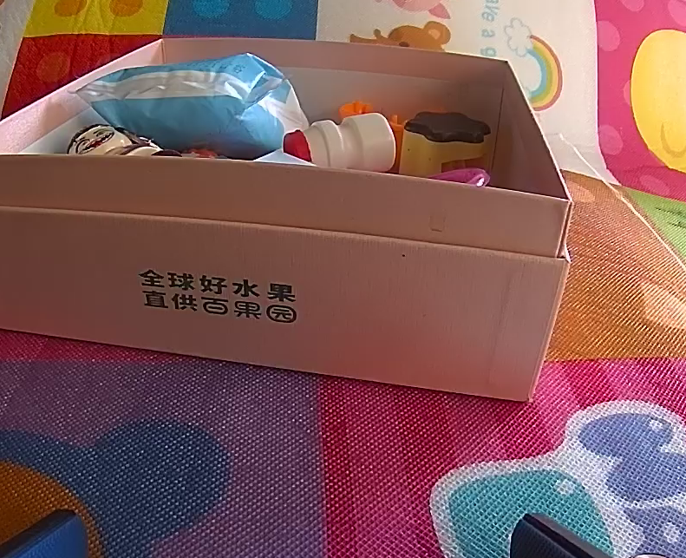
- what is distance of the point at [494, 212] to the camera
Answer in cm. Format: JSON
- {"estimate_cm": 16.6}
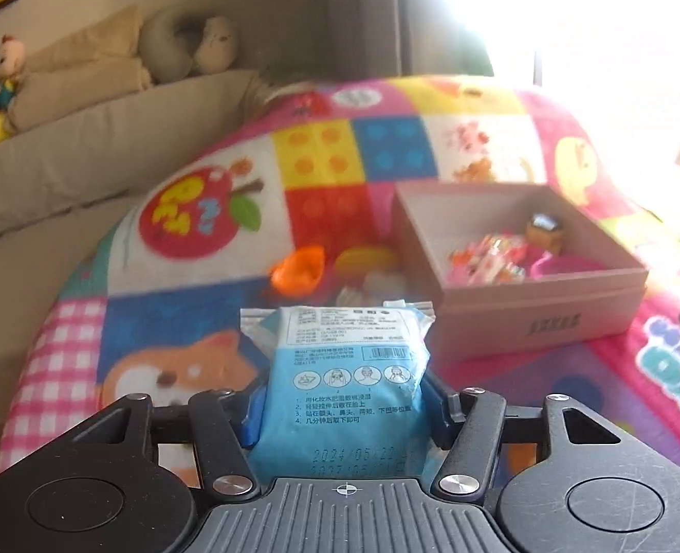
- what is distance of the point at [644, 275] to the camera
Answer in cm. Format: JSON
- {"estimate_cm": 24.6}
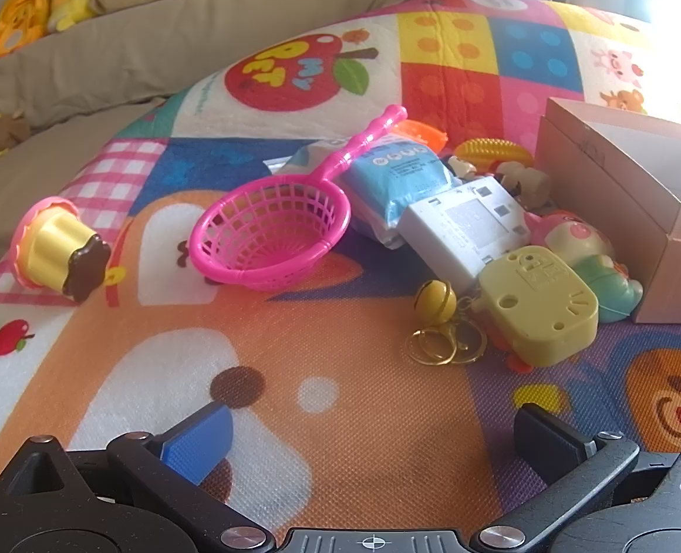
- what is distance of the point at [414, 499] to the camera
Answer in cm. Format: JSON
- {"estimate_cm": 12.5}
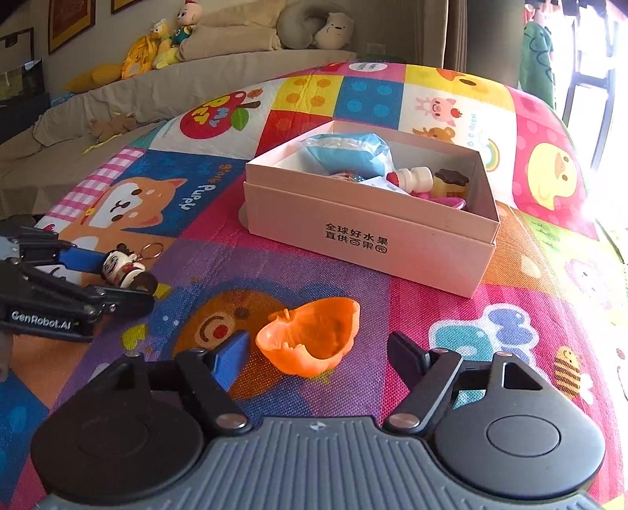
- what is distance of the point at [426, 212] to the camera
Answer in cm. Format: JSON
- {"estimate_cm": 18.2}
